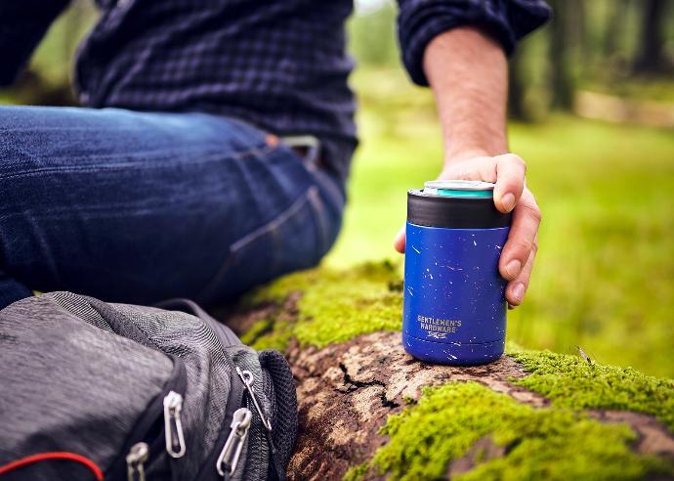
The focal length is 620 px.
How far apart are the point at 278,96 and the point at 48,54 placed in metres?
4.18

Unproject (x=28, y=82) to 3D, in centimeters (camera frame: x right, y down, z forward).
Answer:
(-269, -138, 541)

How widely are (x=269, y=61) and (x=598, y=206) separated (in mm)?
5343

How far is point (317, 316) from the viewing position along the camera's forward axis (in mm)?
1899

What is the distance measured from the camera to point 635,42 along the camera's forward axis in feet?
82.8

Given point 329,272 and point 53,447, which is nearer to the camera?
point 53,447

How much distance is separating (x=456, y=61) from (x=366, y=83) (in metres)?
12.2

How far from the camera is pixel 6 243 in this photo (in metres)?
1.50

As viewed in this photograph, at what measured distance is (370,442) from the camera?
1.25 metres

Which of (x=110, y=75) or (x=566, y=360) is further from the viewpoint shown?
(x=110, y=75)

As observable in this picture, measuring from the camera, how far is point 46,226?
1578 mm

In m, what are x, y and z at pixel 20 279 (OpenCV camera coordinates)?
(-0.81, 0.10, 1.58)

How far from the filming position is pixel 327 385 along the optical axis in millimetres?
1521

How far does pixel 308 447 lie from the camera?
1.36m

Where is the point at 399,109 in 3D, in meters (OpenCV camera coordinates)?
(1.21, -2.54, 12.07)

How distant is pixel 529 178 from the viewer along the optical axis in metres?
8.13

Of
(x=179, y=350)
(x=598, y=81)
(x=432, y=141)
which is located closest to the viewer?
(x=179, y=350)

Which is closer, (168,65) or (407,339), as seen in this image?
(407,339)

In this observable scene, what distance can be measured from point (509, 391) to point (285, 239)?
1161 millimetres

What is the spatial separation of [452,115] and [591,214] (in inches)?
195

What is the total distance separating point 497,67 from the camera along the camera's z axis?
1.93 metres

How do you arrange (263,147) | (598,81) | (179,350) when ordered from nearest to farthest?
(179,350) < (263,147) < (598,81)

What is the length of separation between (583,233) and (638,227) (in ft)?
2.51
